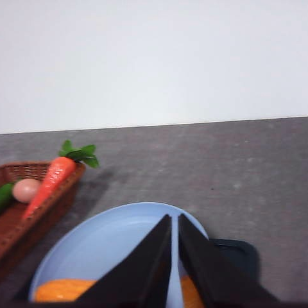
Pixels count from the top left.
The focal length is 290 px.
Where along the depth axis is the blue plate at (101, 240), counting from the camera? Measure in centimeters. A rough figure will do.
40
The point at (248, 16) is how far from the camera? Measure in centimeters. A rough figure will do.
58
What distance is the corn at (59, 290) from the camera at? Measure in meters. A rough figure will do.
0.30
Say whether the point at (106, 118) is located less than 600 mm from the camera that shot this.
No
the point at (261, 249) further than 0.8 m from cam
No
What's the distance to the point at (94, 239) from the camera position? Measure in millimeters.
400
